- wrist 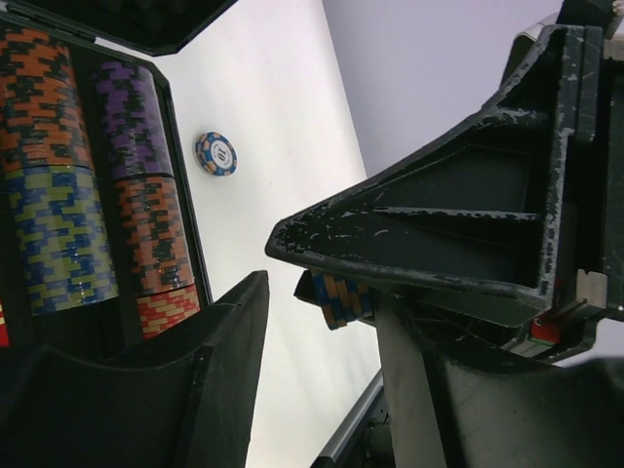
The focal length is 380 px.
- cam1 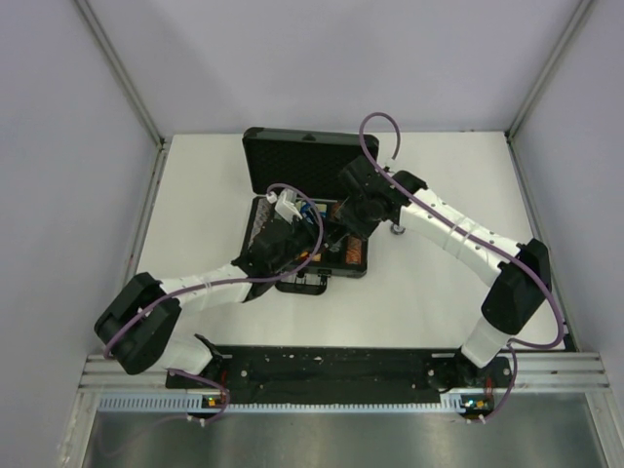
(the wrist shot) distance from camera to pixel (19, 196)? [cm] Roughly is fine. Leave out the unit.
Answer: 17
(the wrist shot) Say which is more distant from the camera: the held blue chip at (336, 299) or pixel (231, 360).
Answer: held blue chip at (336, 299)
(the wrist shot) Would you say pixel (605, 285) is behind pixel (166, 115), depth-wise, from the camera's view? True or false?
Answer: False
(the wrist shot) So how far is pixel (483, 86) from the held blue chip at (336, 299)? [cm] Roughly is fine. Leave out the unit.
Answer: 62
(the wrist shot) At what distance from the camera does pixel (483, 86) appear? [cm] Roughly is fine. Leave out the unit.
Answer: 62
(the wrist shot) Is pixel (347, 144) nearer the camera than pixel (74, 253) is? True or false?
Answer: False
